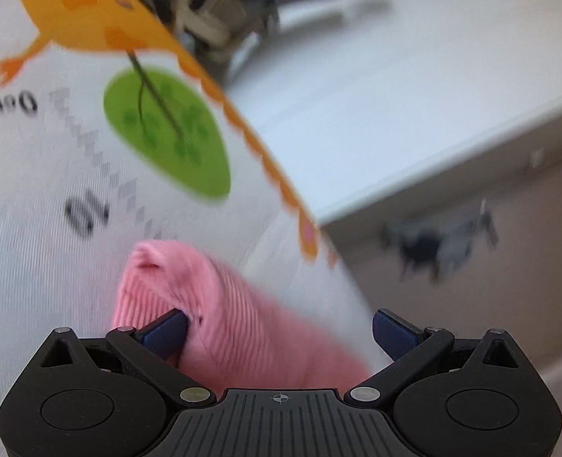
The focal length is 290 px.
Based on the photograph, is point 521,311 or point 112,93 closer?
point 112,93

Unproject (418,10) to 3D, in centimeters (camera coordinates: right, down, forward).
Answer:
(48.7, -78.9, 73.5)

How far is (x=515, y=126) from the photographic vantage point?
0.564 meters

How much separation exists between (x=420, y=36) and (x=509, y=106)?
1.229ft

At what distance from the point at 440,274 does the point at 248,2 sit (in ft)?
3.925

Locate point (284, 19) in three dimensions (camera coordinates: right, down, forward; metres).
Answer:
(0.015, -0.890, 1.008)

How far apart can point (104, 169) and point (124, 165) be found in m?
0.019

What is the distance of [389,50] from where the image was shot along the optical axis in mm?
776

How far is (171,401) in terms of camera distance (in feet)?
0.192

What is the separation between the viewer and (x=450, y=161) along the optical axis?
0.662 m

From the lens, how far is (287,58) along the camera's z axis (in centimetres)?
97.1

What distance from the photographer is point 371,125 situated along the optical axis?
2.544 ft

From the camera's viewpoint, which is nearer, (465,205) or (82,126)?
(82,126)

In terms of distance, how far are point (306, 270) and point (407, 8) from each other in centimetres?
104.0

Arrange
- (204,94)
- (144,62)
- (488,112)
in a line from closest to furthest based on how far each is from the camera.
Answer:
1. (144,62)
2. (204,94)
3. (488,112)

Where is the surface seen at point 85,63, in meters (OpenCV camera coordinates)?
(-0.162, -0.140, 0.173)

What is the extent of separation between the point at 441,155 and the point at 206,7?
31.83 inches

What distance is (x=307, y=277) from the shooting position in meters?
0.344

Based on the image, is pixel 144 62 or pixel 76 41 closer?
pixel 76 41

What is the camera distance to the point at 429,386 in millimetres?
58

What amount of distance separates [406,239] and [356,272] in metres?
0.295

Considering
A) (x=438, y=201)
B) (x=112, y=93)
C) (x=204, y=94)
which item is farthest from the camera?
(x=438, y=201)

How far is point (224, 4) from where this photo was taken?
0.711m
